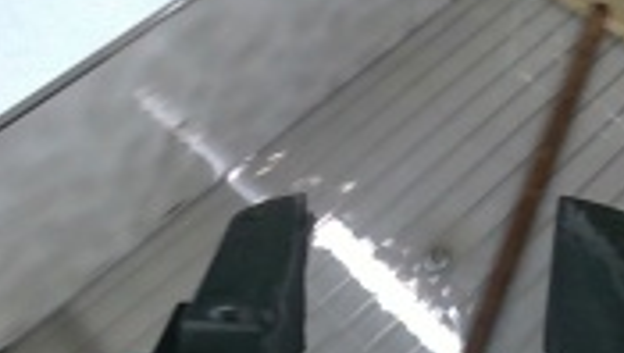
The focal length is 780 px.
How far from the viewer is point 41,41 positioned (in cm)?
32.1

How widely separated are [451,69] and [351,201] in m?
0.065

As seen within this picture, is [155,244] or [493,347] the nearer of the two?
[493,347]

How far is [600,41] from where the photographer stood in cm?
27.9

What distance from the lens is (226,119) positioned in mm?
252

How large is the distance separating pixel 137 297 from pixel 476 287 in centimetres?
10.6

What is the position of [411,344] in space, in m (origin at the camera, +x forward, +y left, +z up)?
(0.224, -0.029, -0.049)

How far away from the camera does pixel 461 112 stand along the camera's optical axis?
0.270m

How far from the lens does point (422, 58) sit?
285mm

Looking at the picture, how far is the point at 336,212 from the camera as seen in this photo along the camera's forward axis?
254mm

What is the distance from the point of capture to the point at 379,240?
0.245 metres

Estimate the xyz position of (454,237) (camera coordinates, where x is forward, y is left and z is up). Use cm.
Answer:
(24.2, -4.5, -1.9)

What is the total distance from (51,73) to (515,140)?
0.180m

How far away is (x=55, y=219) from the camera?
0.227 meters

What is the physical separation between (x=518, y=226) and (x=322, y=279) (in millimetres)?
64

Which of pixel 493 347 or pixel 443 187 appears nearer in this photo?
pixel 493 347

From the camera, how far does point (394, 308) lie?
0.760ft

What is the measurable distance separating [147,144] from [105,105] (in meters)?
0.024

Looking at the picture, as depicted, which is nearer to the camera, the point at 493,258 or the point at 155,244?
the point at 493,258

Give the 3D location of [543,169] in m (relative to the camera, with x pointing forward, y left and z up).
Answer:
(0.252, -0.077, 0.002)

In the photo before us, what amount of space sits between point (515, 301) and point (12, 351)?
0.506 ft
